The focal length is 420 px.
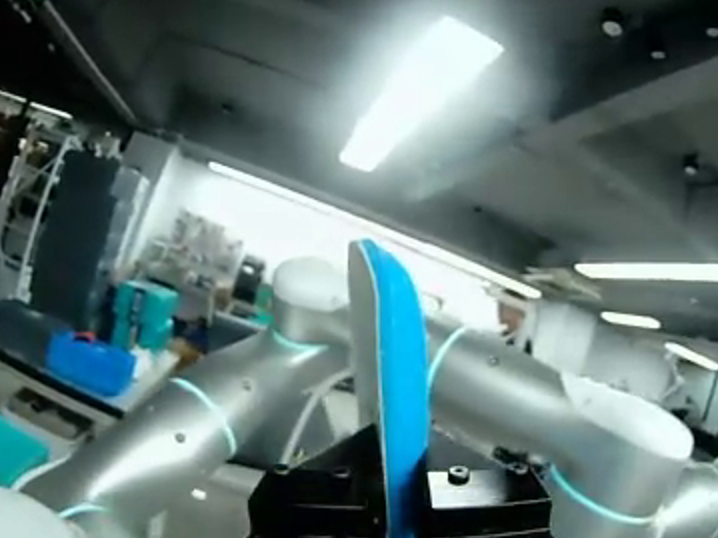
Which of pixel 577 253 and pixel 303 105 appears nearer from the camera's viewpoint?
pixel 303 105

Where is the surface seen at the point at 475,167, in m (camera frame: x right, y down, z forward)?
(0.963, -0.862, 3.388)

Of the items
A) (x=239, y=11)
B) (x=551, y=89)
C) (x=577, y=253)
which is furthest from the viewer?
(x=577, y=253)

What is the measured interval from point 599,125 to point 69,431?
3200mm

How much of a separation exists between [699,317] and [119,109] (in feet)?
27.855

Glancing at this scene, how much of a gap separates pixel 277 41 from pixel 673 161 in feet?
10.460

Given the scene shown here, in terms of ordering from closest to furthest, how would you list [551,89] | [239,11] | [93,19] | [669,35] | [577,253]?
[669,35] → [551,89] → [239,11] → [93,19] → [577,253]

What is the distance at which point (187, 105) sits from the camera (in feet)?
14.726

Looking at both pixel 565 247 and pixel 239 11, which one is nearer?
pixel 239 11

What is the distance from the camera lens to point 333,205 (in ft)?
16.866

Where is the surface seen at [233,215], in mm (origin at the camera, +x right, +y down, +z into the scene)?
(-1555, -663, 5026)

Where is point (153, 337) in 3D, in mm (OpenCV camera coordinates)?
(-1014, 323, 1879)

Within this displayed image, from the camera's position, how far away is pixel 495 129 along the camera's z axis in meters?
3.123

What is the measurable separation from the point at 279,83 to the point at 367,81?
91.8 centimetres

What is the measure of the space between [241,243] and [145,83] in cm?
229.6

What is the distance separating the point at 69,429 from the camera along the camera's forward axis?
1.418m

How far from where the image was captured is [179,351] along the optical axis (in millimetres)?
2208

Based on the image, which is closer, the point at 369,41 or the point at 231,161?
the point at 369,41

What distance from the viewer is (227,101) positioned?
4151 mm

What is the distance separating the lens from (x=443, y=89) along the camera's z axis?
192.4cm

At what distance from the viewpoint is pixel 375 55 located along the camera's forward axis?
109.92 inches

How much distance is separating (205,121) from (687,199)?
17.071ft

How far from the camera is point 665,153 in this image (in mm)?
2425
